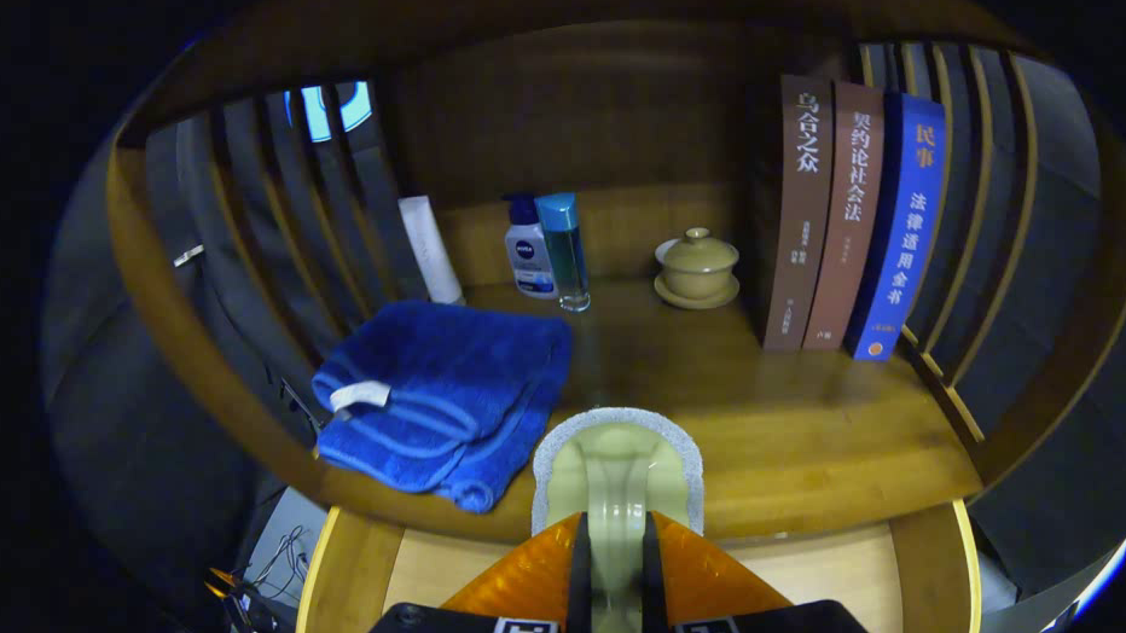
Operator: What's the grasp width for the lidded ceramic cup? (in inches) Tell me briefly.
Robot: About 2.6 inches across.
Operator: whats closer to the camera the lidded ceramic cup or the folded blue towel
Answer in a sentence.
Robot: I'd say the folded blue towel.
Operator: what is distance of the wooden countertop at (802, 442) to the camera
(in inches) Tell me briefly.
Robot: 10.0 inches from the camera.
